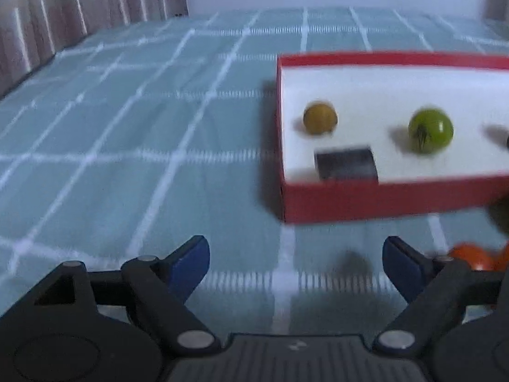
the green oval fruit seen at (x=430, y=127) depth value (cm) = 22.7
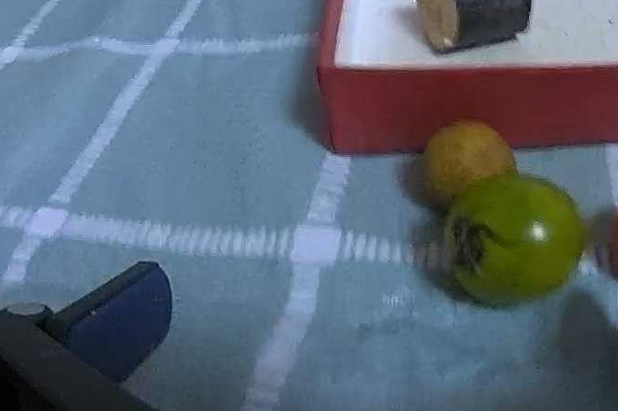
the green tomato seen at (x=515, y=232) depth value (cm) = 15.2
